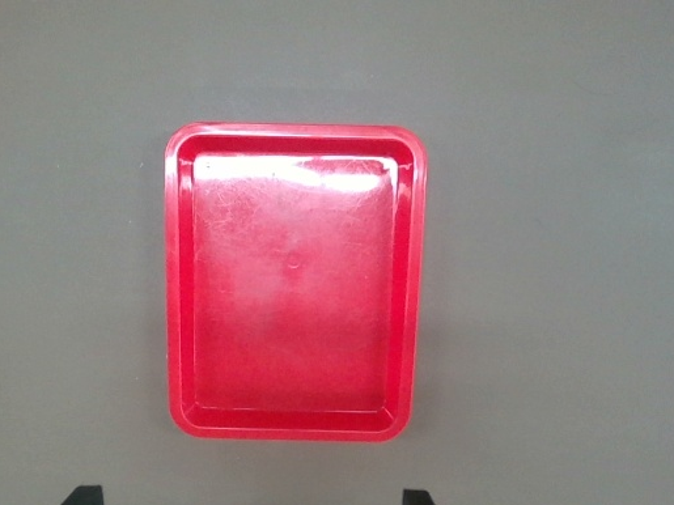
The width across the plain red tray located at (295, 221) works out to 262 mm.
